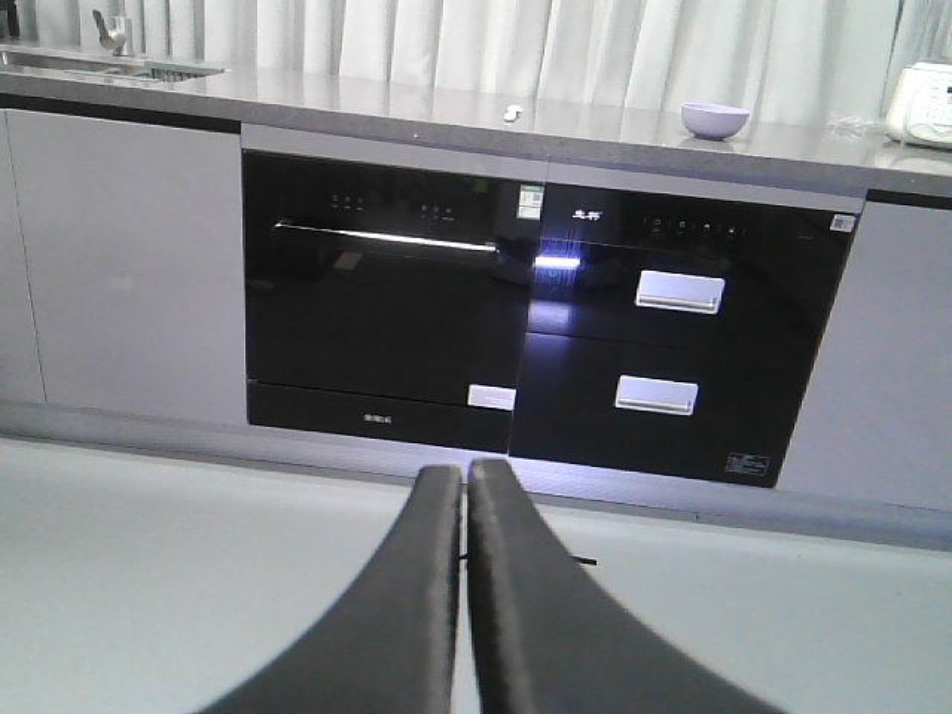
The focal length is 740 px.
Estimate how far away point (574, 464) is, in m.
1.651
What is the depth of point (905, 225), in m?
1.378
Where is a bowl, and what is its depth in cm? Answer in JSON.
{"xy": [705, 119], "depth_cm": 143.7}
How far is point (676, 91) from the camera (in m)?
1.921
